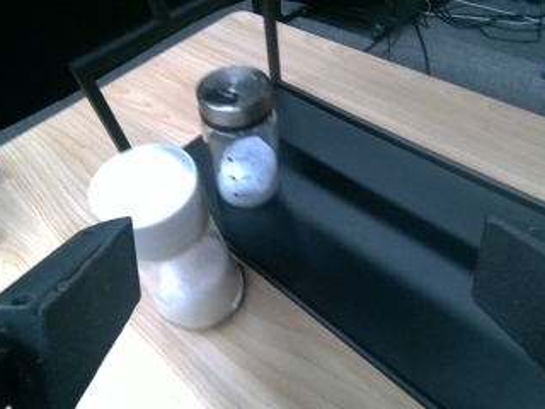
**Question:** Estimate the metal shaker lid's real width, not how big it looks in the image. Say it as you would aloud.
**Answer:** five centimetres

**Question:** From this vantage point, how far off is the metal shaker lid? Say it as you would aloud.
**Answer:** twenty-five centimetres

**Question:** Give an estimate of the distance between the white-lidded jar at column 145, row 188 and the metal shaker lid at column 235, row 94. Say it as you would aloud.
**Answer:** eleven centimetres

